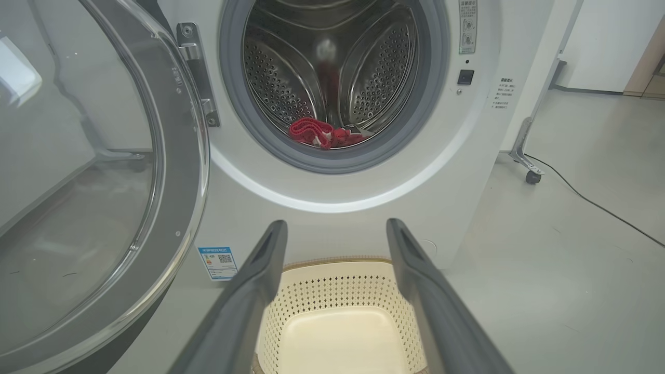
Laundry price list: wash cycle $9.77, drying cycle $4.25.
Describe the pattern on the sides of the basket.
The sides are covered in rows of small holes.

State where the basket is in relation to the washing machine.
The basket is on the floor in front of the washing machine.

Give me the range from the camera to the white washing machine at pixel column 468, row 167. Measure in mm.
424 mm.

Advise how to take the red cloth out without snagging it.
Pinch a fold and pull gently

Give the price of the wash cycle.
$9.77

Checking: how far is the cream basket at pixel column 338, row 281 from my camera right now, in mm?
476 mm.

